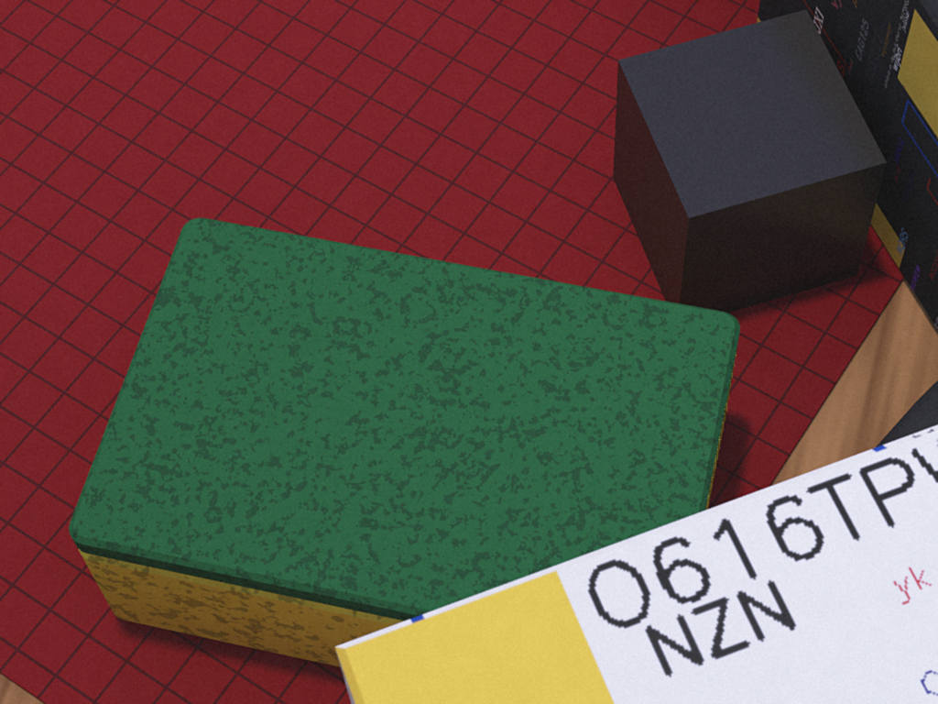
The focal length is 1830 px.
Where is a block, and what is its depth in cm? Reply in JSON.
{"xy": [745, 164], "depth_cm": 34.8}
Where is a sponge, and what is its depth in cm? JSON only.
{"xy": [384, 436], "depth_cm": 32.4}
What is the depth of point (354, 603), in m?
0.310
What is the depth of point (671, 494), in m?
0.316
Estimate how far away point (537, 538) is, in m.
0.313
